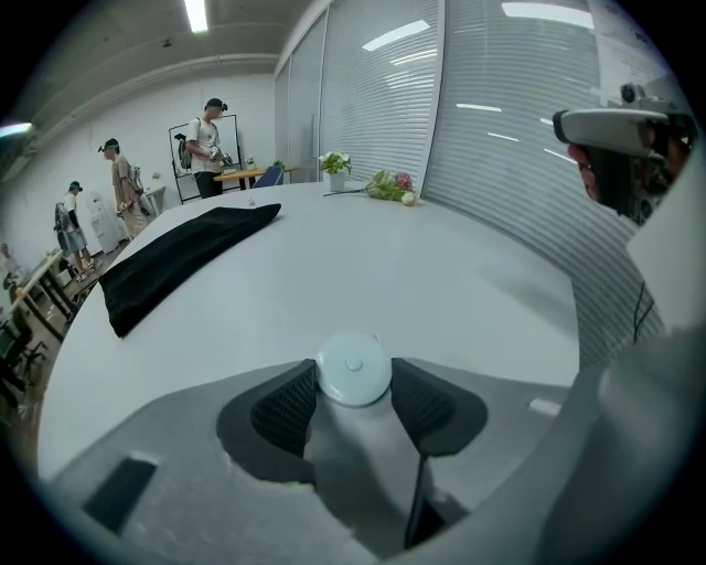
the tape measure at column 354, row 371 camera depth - 4.4 inches
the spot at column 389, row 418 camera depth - 3.4 inches
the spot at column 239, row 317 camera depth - 5.4 inches
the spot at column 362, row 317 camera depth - 5.8 inches
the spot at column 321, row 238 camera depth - 10.4 inches
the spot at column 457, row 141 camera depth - 17.2 inches
